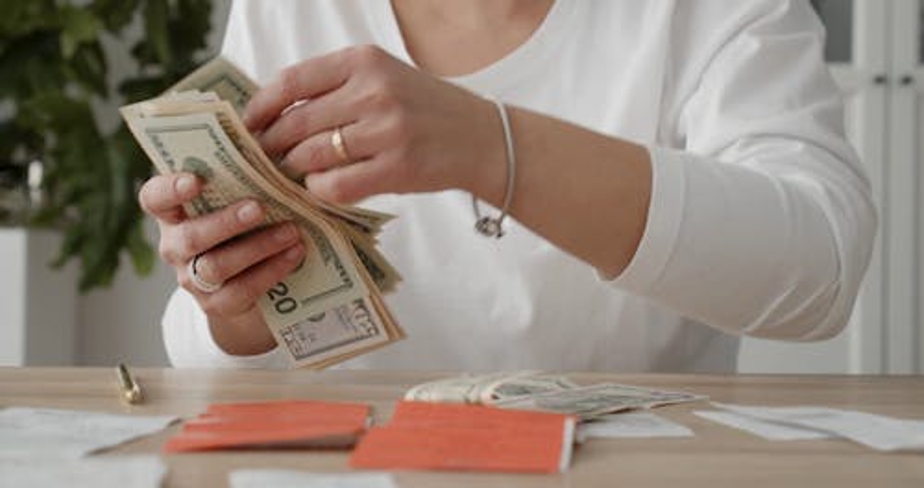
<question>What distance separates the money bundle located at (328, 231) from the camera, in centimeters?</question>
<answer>Around 100 cm.</answer>
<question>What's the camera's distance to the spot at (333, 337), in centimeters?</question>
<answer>The depth is 105 cm.</answer>
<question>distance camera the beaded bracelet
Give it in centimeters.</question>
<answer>The beaded bracelet sits about 91 cm away.</answer>
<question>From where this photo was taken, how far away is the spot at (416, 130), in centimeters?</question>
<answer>It's roughly 88 cm from the lens.</answer>
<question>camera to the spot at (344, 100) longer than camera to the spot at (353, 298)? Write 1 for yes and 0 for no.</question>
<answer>0</answer>
